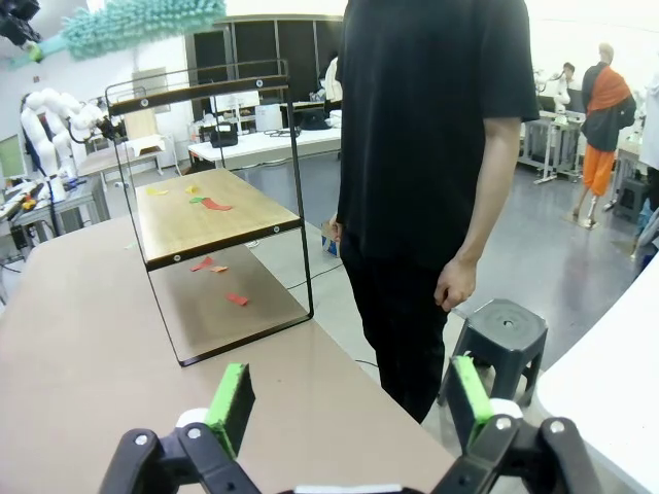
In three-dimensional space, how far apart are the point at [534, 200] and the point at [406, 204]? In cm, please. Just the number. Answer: 332.0
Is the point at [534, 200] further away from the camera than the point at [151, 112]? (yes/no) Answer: Yes
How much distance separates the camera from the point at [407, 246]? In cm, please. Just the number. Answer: 68.5
